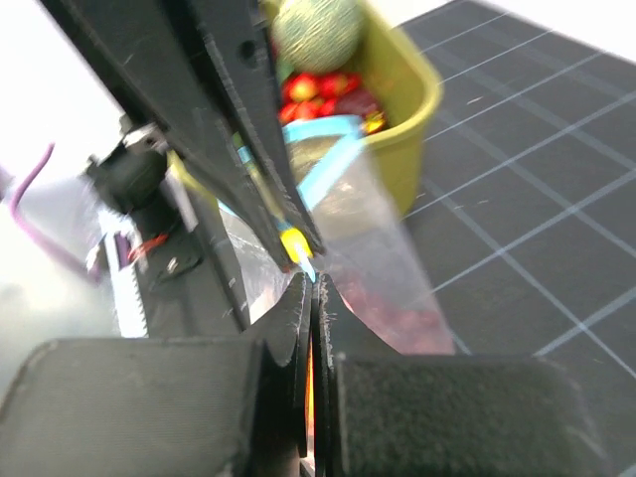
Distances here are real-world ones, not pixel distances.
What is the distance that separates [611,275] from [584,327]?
0.232 feet

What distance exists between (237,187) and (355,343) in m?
0.083

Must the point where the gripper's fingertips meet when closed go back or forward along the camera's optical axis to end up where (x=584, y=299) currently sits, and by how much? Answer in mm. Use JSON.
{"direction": "forward", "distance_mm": 241}

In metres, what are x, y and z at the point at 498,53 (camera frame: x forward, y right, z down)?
(0.675, 0.314, -0.324)

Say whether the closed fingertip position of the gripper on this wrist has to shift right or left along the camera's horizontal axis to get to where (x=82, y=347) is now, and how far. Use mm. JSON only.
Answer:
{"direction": "left", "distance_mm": 18}

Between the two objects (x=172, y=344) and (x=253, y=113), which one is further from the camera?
(x=253, y=113)

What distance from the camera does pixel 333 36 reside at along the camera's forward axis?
49.9 centimetres

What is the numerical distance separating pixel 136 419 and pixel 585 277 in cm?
47.6

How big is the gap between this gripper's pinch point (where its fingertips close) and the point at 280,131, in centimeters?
5.9

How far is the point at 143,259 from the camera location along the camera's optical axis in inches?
20.49

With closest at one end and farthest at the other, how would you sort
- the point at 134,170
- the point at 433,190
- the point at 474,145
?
1. the point at 134,170
2. the point at 433,190
3. the point at 474,145

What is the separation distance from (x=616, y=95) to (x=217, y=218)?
602mm

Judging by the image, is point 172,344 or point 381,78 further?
point 381,78

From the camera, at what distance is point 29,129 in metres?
0.685

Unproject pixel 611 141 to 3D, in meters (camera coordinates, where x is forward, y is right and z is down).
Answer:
(0.508, 0.386, -0.127)

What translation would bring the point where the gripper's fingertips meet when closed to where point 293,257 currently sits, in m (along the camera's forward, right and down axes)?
(0.004, -0.007, -0.010)

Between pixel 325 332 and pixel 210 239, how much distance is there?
465mm

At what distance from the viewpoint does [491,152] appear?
535 mm

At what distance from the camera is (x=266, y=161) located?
14.3 cm

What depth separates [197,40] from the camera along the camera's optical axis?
0.128 meters

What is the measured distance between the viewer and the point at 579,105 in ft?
1.837

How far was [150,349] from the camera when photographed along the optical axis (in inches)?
1.33

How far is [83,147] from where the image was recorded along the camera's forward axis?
2.404ft

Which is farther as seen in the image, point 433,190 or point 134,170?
point 433,190

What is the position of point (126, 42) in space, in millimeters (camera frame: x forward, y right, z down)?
(116, -58, -59)

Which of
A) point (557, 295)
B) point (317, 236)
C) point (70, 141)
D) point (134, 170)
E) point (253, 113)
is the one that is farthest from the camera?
point (70, 141)

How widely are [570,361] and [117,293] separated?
516 mm
